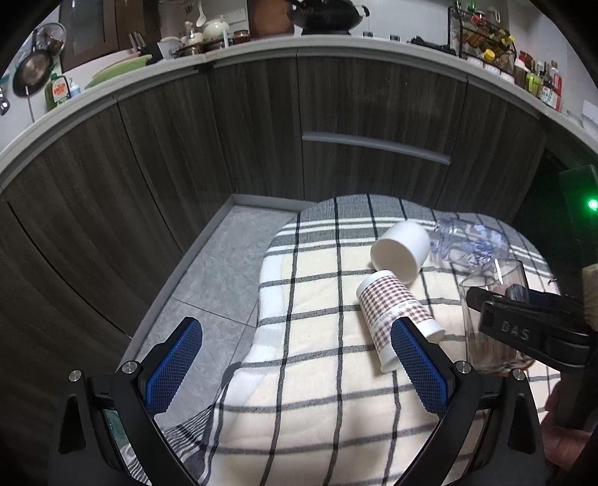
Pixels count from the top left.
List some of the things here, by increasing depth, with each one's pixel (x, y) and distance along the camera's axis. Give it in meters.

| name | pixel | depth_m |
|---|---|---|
| plaid tablecloth | [310, 402] | 0.192 |
| checkered paper cup | [383, 299] | 0.210 |
| white cup | [403, 249] | 0.242 |

